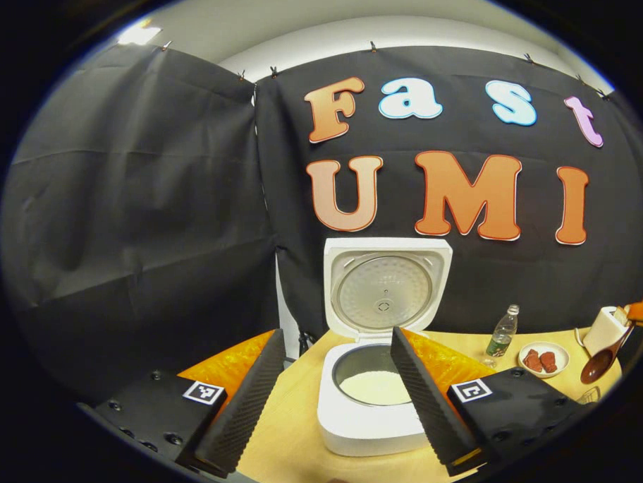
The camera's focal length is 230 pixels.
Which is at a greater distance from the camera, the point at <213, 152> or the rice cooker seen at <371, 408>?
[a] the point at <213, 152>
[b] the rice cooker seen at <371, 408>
a
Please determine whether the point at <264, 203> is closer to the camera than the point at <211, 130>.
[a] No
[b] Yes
a
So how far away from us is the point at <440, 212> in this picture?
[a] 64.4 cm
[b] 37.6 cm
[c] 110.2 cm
a
